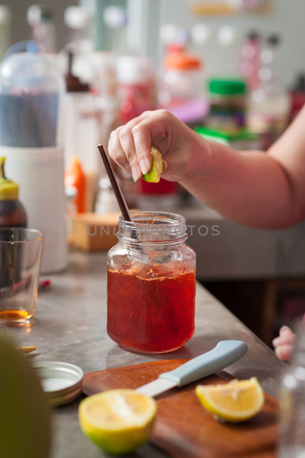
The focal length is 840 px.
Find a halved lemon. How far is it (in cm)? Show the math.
Location: (117, 420)
Edges: (79, 420), (154, 418)
Size in pixels = √((154 − 79)² + (420 − 418)²) = 75 px
Real size ≈ 5.6 cm
Distance from the camera = focal length × real size ÷ size in pixels = 840 × 5.6 ÷ 75 = 62.7 cm
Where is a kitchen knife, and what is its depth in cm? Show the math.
Location: (197, 367)
Edges: (139, 392), (246, 344)
Size in pixels = √((246 − 139)² + (392 − 344)²) = 117 px
Real size ≈ 10.3 cm
Distance from the camera = focal length × real size ÷ size in pixels = 840 × 10.3 ÷ 117 = 73.9 cm
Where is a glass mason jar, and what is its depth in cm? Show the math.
Location: (151, 284)
Edges: (148, 351), (154, 211)
Size in pixels = √((154 − 148)² + (351 − 211)²) = 140 px
Real size ≈ 13.5 cm
Distance from the camera = focal length × real size ÷ size in pixels = 840 × 13.5 ÷ 140 = 81.0 cm
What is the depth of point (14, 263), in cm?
91.2
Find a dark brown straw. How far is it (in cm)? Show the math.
Location: (115, 185)
Edges: (99, 144), (130, 221)
Size in pixels = √((130 − 99)² + (221 − 144)²) = 83 px
Real size ≈ 8.2 cm
Distance from the camera = focal length × real size ÷ size in pixels = 840 × 8.2 ÷ 83 = 83.0 cm
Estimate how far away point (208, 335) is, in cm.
88.5
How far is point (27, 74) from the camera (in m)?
1.10
